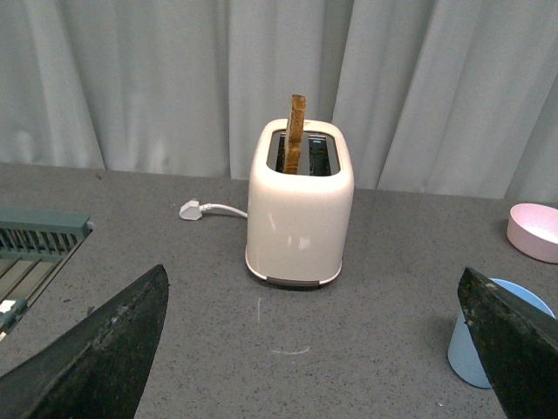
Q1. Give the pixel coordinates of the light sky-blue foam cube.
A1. No light sky-blue foam cube in this image.

